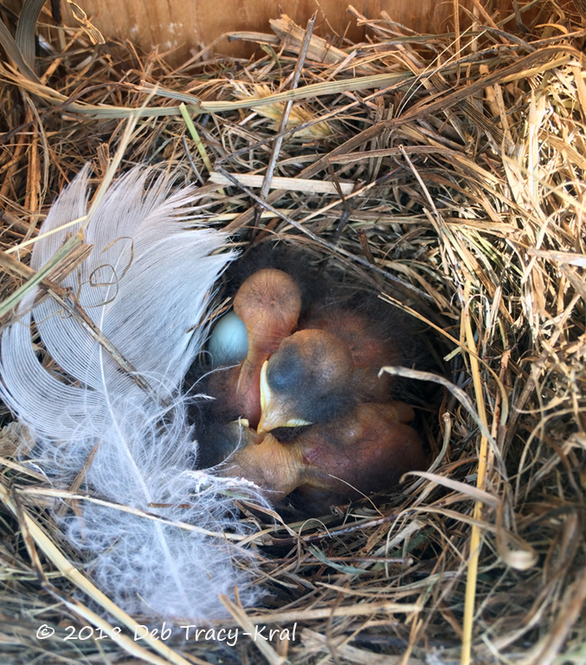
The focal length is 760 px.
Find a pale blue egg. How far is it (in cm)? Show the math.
Location: (228, 341)
Edge pixels: (224, 364), (233, 312)
Span in the image = √((233 − 224)² + (364 − 312)²) = 53 px
Physical span ≈ 1.4 cm
Distance from the camera = focal length × physical span ÷ span in the image = 760 × 1.4 ÷ 53 = 20.1 cm
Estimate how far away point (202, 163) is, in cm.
20.4
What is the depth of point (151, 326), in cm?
19.3
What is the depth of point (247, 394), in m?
0.193
